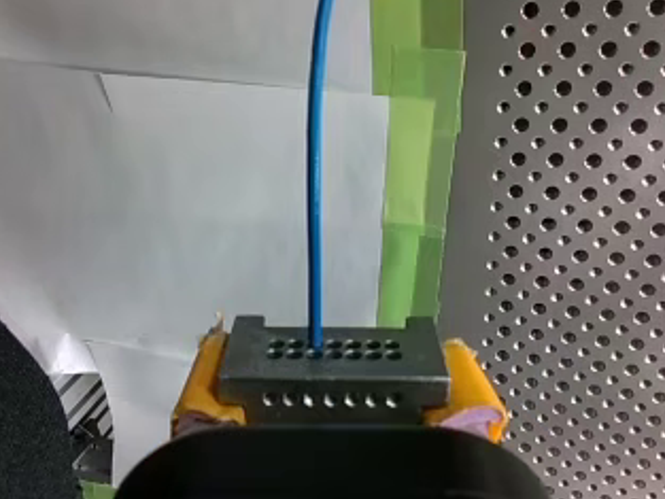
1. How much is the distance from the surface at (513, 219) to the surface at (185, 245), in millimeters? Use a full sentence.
As the crow flies, the surface at (513, 219) to the surface at (185, 245) is 238 mm.
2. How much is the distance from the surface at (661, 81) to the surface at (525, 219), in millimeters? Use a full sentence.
As the crow flies, the surface at (661, 81) to the surface at (525, 219) is 102 mm.
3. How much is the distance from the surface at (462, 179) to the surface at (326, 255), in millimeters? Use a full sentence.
As the crow flies, the surface at (462, 179) to the surface at (326, 255) is 109 mm.
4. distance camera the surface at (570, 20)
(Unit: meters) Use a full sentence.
From where the picture was taken, the surface at (570, 20) is about 0.333 m away.
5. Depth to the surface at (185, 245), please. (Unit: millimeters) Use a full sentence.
In this image, the depth of the surface at (185, 245) is roughly 481 mm.
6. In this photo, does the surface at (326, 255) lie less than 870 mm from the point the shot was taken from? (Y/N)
Y
